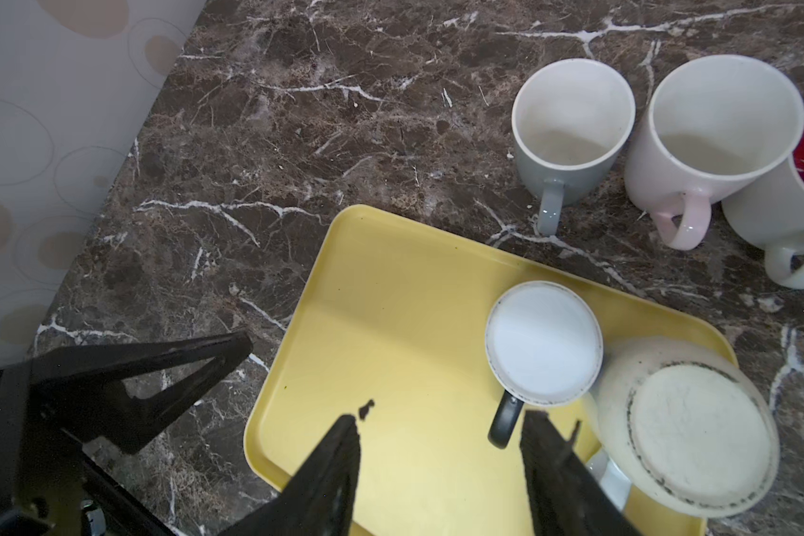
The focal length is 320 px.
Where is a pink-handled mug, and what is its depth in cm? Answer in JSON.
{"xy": [723, 121], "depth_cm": 23.1}
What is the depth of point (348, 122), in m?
0.400
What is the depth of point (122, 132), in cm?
52.9
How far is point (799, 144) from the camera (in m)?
0.240
